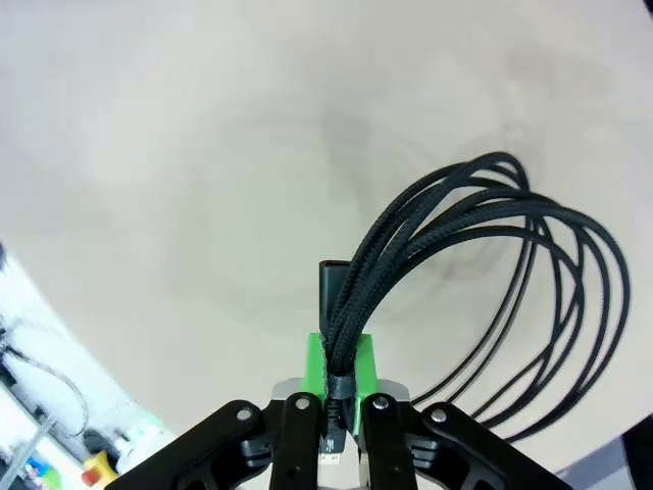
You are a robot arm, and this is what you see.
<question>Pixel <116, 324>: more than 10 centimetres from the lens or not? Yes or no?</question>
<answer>Yes</answer>
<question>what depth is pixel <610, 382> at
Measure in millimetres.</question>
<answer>Around 288 millimetres</answer>
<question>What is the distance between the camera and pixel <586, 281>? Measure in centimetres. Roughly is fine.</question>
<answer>Around 24 centimetres</answer>
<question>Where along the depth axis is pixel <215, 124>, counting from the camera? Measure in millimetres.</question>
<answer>Around 217 millimetres</answer>
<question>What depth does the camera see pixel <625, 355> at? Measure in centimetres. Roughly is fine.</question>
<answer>Around 27 centimetres</answer>
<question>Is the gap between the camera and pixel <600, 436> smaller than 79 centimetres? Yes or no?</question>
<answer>Yes</answer>
